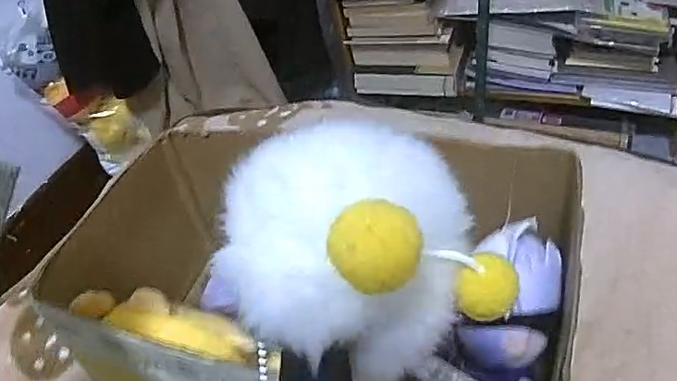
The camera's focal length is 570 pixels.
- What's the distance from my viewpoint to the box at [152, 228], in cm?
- 34.2 cm
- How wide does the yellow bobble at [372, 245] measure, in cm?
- 1.8 cm
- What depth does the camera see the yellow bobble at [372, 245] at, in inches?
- 4.2 in
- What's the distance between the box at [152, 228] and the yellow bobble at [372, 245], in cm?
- 25.9 cm
